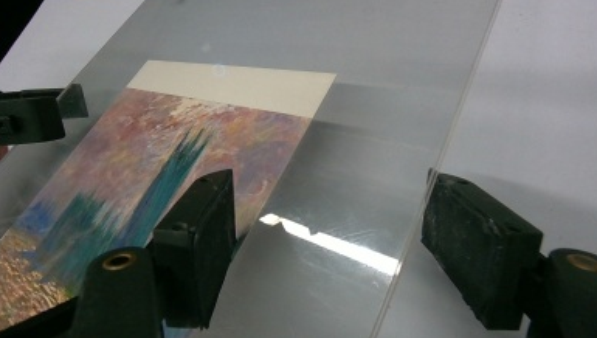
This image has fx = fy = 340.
Prompt: Estimate the camera's range to point (303,13).
Response: Roughly 194 millimeters.

Prompt: Which one's further back, point (377,166) or point (127,127)?
Response: Point (127,127) is further away.

Prompt: what is distance of point (124,174) to the camera
Response: Close to 150 millimeters.

